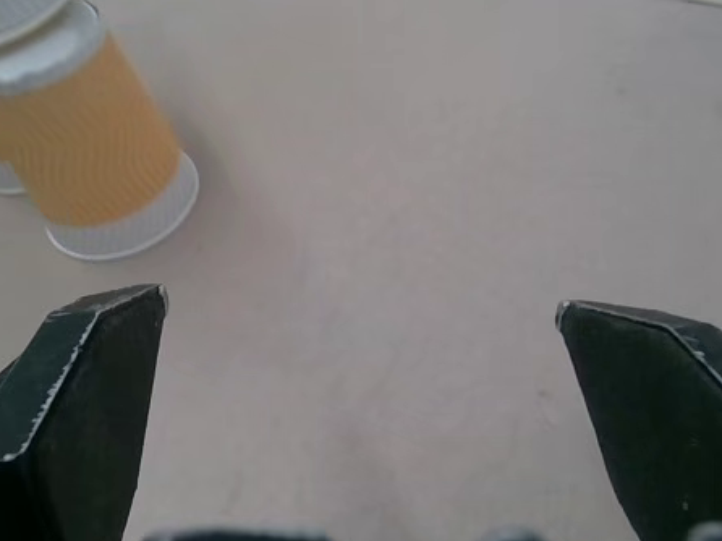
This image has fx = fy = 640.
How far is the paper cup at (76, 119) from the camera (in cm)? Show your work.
True size ≈ 9.0 cm
Opposite edges: (31, 35), (146, 247)
Size in pixels = sqrt((146 - 31)^2 + (247 - 35)^2) = 241 px
Depth = focal length * true size / size in pixels = 640 * 9.0 / 241 = 23.9 cm
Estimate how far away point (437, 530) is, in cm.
18.9
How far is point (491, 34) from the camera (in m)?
0.32
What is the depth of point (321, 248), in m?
0.26
